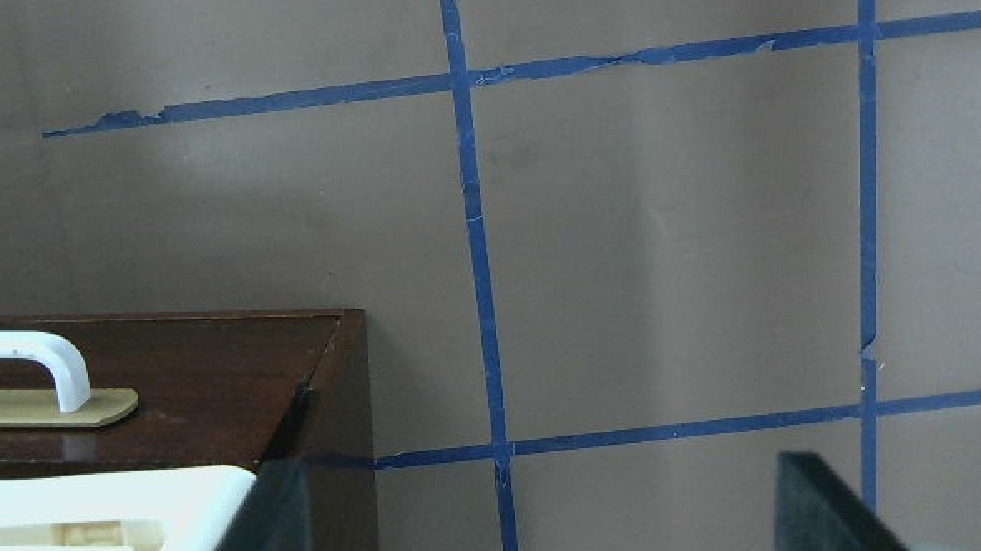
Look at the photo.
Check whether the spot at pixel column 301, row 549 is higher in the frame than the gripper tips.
No.
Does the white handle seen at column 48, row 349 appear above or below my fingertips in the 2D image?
In the 2D image, the white handle seen at column 48, row 349 is above the fingertips.
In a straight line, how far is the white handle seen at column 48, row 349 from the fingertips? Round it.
Distance is 9 in.
